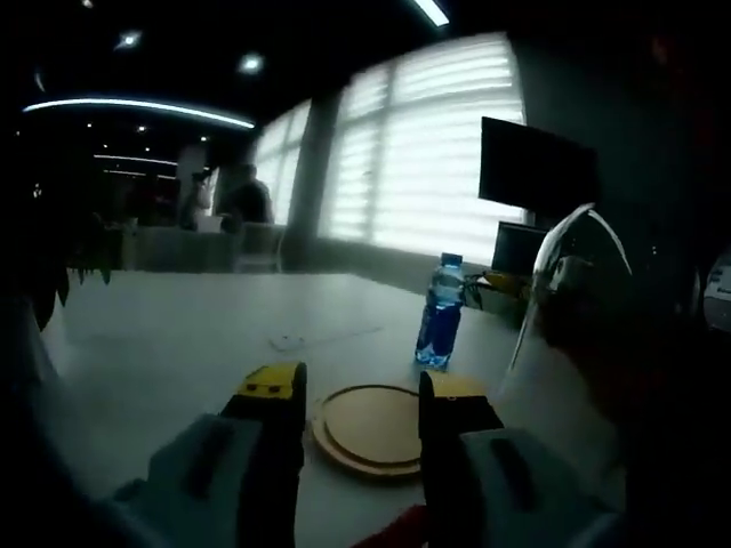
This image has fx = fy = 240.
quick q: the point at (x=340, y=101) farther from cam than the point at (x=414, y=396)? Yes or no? yes
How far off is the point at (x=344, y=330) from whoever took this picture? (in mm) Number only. 561
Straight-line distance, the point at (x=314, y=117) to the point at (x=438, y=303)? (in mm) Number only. 2897
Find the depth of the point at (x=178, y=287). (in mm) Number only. 623
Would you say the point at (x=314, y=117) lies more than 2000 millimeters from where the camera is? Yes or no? yes
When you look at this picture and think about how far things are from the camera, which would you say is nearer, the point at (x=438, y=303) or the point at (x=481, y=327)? point at (x=438, y=303)
